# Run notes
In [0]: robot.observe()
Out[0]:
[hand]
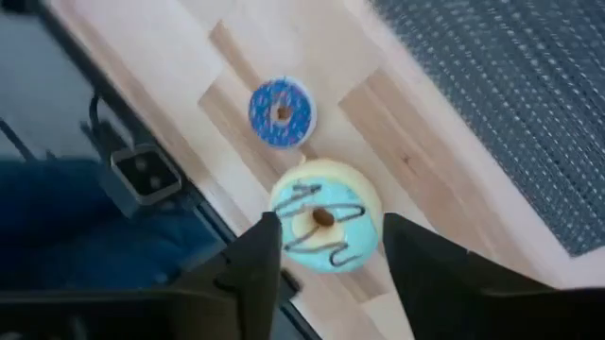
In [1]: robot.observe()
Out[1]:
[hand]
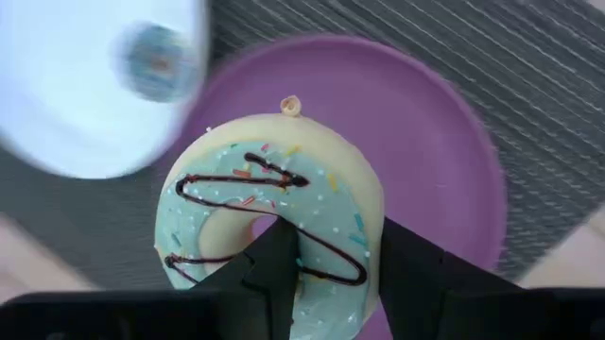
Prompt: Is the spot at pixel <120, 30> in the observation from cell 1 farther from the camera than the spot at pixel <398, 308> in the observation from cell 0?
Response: No.

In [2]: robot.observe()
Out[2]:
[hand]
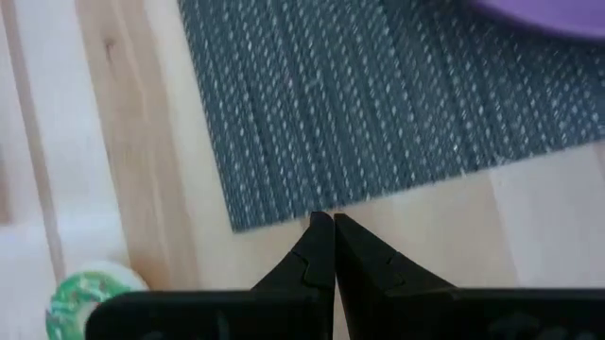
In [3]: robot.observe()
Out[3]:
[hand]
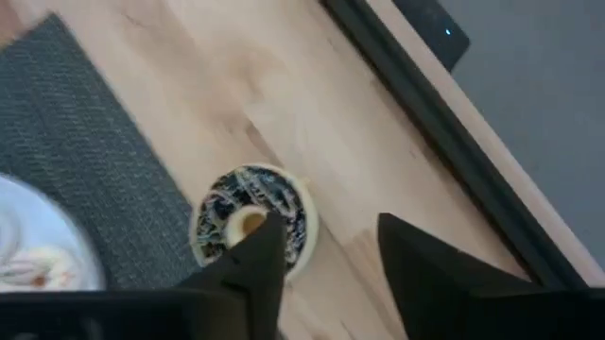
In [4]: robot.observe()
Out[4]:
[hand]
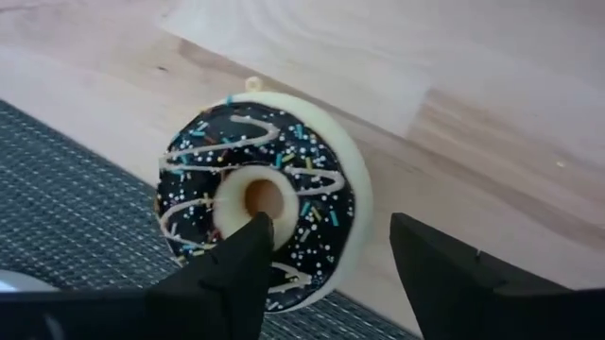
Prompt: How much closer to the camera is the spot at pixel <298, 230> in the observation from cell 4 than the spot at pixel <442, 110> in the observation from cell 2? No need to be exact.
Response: 0.04 meters.

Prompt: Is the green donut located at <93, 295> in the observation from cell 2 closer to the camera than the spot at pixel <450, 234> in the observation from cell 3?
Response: Yes.

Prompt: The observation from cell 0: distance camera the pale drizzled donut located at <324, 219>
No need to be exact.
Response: 0.21 meters.

